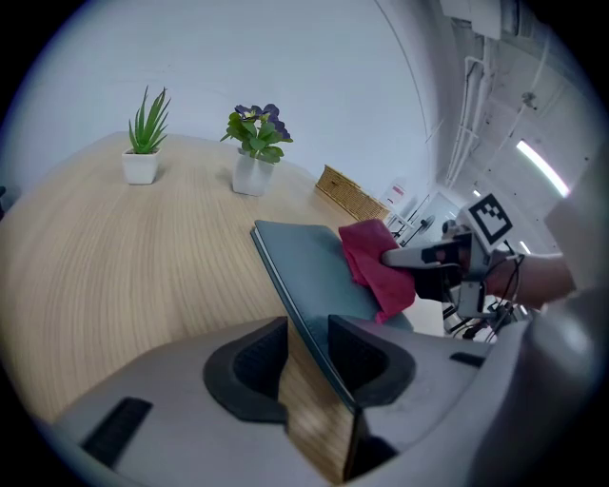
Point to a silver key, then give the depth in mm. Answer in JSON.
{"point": null, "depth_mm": null}

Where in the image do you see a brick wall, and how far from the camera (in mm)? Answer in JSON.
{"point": null, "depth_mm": null}

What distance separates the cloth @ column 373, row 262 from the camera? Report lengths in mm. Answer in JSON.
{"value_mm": 197}

